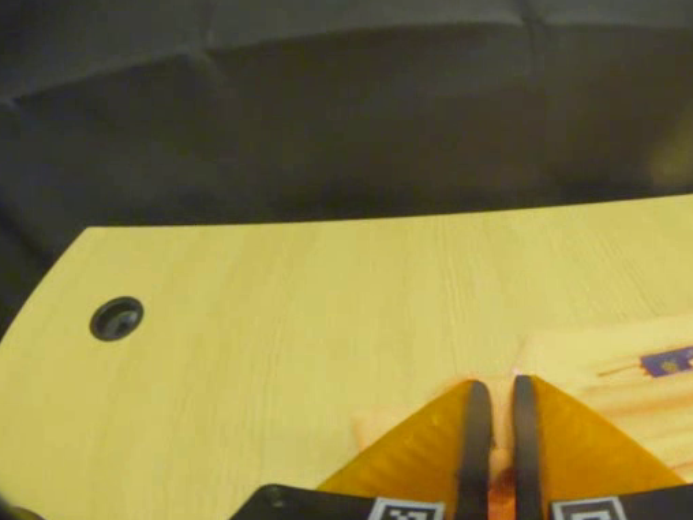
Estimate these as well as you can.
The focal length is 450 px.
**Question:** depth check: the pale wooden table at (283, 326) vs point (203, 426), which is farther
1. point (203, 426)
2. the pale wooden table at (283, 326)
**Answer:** 2

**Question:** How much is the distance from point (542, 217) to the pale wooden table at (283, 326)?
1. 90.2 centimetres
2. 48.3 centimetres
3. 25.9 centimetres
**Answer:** 3

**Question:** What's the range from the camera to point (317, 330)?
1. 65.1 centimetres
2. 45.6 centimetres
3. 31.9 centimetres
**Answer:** 3

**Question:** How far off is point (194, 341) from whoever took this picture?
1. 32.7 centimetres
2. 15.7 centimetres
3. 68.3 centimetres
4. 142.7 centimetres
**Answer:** 1

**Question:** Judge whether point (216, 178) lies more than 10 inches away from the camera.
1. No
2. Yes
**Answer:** 2

